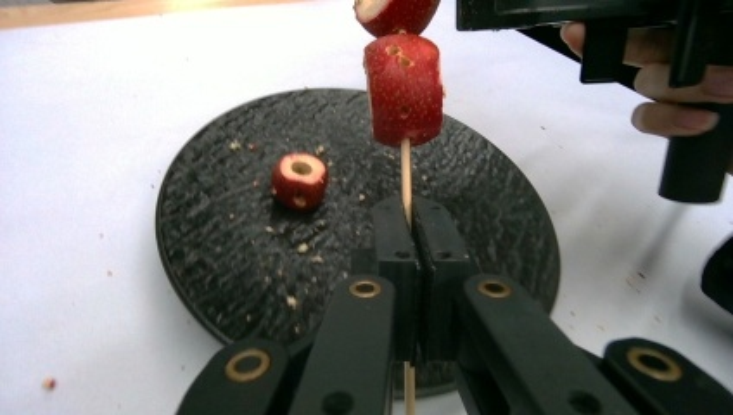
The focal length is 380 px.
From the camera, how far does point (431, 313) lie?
7.3 cm

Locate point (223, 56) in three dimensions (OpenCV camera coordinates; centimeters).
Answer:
(-12.1, -12.9, 31.7)

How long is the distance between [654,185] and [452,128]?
0.18 meters

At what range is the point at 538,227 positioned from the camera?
21.1 cm

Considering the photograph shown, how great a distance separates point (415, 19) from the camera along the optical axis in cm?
11.2

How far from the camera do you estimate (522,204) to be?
22.3cm

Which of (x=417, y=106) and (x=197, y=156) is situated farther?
(x=197, y=156)

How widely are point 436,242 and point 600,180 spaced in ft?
0.90

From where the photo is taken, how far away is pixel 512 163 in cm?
24.4

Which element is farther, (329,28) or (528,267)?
(329,28)

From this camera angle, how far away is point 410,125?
0.09 meters

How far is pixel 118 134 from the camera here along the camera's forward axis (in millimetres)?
231

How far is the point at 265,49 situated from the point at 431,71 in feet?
0.97

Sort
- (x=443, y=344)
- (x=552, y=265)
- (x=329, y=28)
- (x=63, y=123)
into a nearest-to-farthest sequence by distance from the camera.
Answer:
1. (x=443, y=344)
2. (x=552, y=265)
3. (x=63, y=123)
4. (x=329, y=28)

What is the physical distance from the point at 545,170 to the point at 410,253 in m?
0.25

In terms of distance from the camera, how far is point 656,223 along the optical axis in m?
0.27

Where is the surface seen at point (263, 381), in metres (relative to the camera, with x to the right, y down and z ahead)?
(-0.014, 0.023, 0.050)

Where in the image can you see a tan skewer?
(407, 177)
